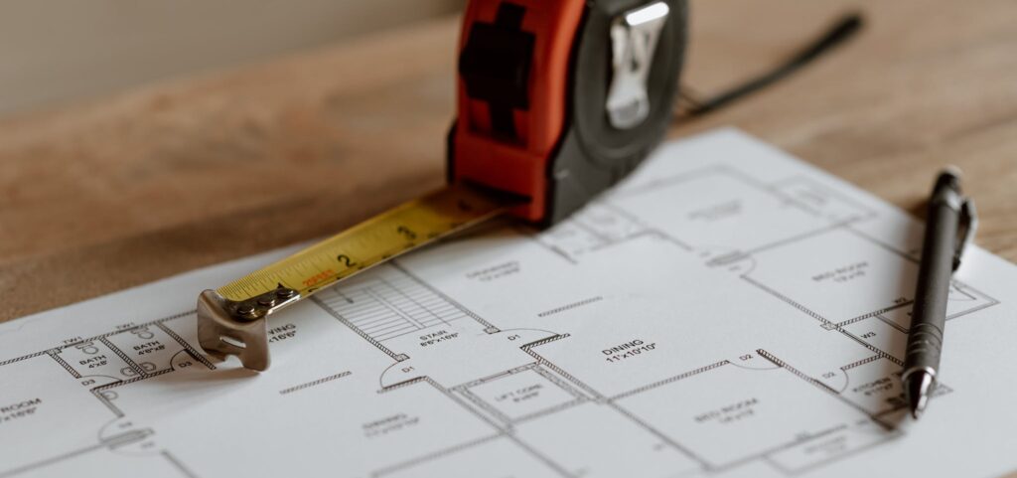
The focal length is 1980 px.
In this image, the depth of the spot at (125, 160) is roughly 770 millimetres.
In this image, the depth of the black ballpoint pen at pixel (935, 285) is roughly 657 millimetres.
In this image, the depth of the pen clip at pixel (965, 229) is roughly 715 millimetres.
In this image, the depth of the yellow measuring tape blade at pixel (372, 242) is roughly 681 millimetres.
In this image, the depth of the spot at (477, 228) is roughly 721 millimetres.
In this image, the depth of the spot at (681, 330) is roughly 649 millimetres.
